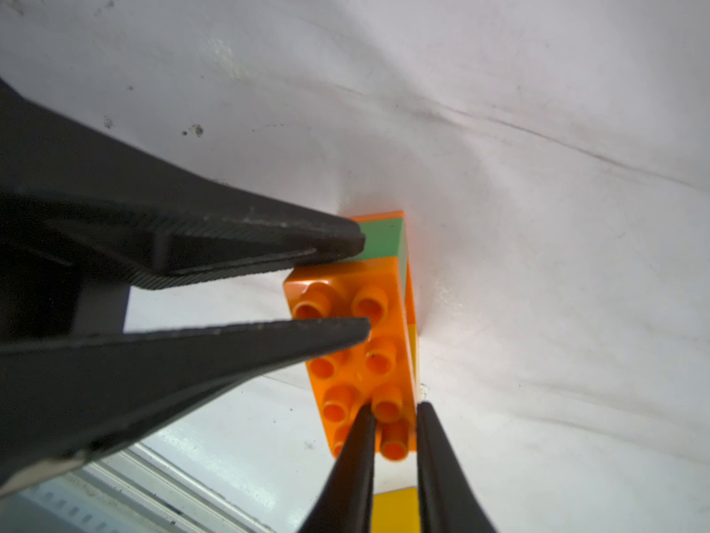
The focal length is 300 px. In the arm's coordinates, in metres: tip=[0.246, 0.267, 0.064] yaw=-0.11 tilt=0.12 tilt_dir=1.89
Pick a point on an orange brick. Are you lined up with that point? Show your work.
Orange brick: pixel (385, 355)
Where the gripper would land: (397, 425)
Gap right in the picture ≈ -0.003 m
Gap up in the picture ≈ 0.028 m
Picture right, in the arm's axes = (cos(yaw), sin(yaw)) = (cos(-0.11), sin(-0.11)) = (0.994, -0.110)
Picture up, in the arm's axes = (-sin(yaw), cos(yaw)) = (0.110, 0.994)
Move = gap right * picture right + gap up * picture up = -0.003 * (0.994, -0.110) + 0.028 * (0.110, 0.994) = (0.000, 0.028) m
New position = tip + move = (0.246, 0.267) + (0.000, 0.028) = (0.246, 0.295) m
Distance to move = sqrt(0.000^2 + 0.028^2) = 0.028 m
Lined up (within 0.02 m)? 0.028 >= 0.02, so no
